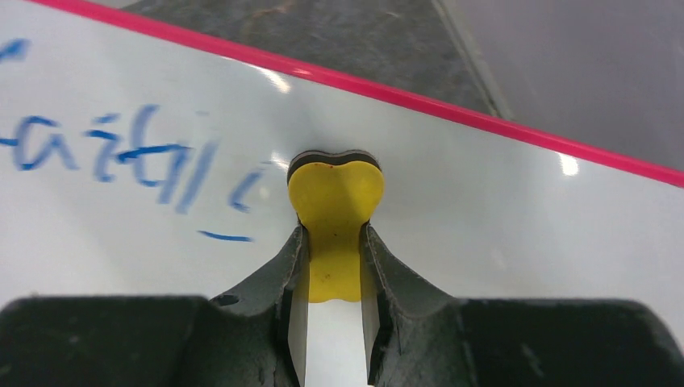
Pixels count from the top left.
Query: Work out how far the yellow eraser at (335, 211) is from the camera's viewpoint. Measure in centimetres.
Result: About 14.3 cm from the camera.
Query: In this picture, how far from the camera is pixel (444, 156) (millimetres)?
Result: 169 mm from the camera.
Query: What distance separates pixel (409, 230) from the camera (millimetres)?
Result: It's about 185 mm away.
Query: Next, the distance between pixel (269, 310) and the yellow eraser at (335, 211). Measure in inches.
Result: Close to 3.2 in.
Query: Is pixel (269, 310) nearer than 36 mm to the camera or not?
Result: no
